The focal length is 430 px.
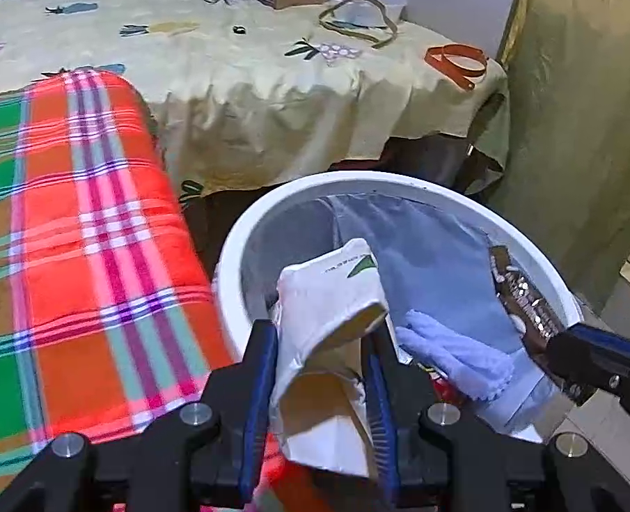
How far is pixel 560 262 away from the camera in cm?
97.2

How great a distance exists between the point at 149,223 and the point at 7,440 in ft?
0.536

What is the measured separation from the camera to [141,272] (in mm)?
234

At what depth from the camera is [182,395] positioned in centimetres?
18.7

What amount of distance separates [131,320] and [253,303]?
8.8cm

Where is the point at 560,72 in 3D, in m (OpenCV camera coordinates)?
(0.579, -0.418, 0.821)

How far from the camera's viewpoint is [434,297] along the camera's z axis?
368 millimetres

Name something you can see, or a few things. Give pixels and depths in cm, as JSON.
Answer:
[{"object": "plaid tablecloth", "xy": [79, 229], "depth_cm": 24.8}, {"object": "crumpled white paper bag", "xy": [326, 334], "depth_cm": 9.7}]

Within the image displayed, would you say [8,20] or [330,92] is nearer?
[330,92]

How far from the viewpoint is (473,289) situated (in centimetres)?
34.7

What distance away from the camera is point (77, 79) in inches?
16.07

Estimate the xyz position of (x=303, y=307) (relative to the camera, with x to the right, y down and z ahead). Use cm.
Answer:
(-0.3, 1.3, 10.9)

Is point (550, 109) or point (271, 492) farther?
point (550, 109)

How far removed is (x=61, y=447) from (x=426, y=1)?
1.334m

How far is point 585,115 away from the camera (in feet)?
2.614

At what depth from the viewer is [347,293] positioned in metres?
0.103

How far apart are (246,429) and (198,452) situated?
0.036 ft

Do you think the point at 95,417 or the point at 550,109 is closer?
the point at 95,417
